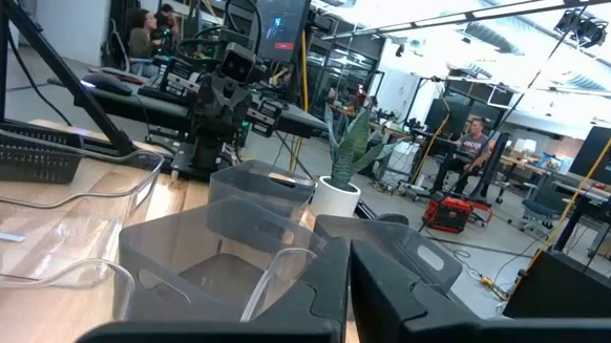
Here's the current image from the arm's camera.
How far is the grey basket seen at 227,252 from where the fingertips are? ~405 millimeters
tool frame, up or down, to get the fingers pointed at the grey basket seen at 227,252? down
